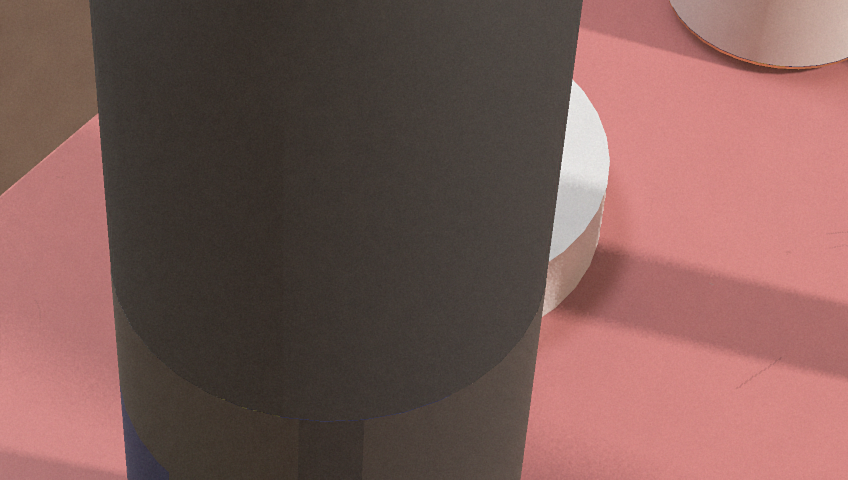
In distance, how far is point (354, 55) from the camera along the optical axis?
1.224 ft

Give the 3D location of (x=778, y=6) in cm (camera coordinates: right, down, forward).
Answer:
(10.9, -7.2, 70.9)

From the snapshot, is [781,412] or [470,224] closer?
[470,224]

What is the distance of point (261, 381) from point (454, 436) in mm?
45

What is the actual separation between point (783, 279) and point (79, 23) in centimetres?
66.7

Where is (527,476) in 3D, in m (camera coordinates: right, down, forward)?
(0.028, 0.064, 0.620)

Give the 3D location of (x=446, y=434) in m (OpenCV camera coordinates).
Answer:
(0.004, 0.038, 0.449)

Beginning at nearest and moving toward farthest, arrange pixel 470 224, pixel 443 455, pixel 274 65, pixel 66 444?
pixel 274 65 < pixel 470 224 < pixel 443 455 < pixel 66 444

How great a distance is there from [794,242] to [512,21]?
0.316 m

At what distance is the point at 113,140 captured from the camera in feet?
1.355

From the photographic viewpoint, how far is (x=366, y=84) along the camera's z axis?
0.375 meters

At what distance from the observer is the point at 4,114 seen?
1.237m

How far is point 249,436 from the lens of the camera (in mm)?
442

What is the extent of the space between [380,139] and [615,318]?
28.9 centimetres

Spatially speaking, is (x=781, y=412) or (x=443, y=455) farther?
(x=781, y=412)

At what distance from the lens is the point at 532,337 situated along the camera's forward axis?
45.9cm

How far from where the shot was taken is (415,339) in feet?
1.383

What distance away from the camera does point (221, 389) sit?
435 millimetres

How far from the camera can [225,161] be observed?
38.8 centimetres

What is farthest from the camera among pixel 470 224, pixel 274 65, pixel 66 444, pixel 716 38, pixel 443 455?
pixel 716 38

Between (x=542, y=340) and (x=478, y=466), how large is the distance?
0.616ft

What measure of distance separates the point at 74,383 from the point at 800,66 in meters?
0.252
